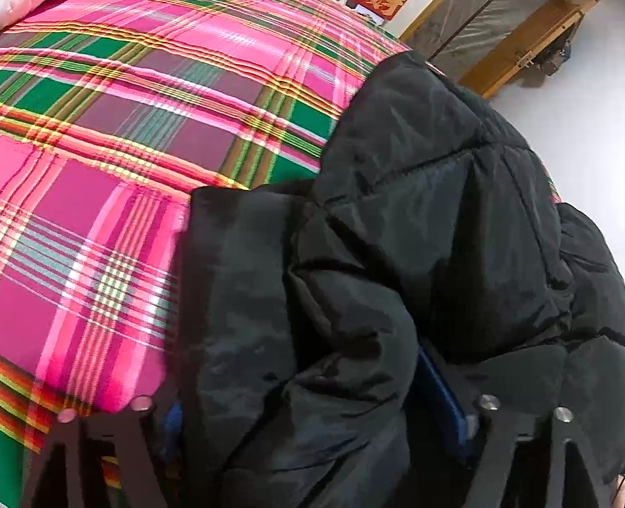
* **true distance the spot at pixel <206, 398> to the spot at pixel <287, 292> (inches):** 1.8
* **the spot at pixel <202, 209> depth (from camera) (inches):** 4.5
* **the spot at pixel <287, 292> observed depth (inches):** 4.0
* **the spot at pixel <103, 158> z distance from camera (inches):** 4.5
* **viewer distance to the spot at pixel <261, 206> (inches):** 4.5
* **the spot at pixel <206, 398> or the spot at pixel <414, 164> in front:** spot at pixel <206, 398>
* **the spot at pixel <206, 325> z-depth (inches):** 3.5
